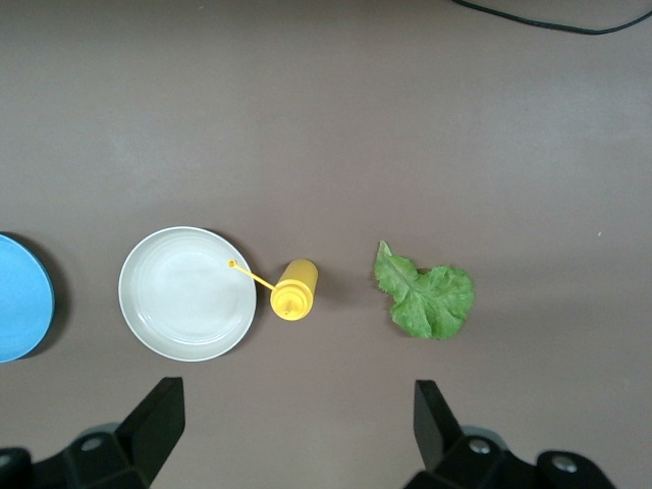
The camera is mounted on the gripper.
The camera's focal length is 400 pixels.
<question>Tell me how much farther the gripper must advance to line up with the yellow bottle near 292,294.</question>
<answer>26.5 centimetres</answer>
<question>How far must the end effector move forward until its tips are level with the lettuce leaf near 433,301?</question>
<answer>39.6 centimetres</answer>
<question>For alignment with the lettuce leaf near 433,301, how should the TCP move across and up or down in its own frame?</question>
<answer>Right by 16.5 centimetres / down by 6.6 centimetres</answer>
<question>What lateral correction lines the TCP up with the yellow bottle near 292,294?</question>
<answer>Left by 2.6 centimetres</answer>
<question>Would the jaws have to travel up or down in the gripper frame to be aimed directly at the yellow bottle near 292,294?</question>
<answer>Down</answer>
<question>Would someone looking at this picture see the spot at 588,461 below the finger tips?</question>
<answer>Yes</answer>
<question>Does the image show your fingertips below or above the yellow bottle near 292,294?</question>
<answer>Below</answer>
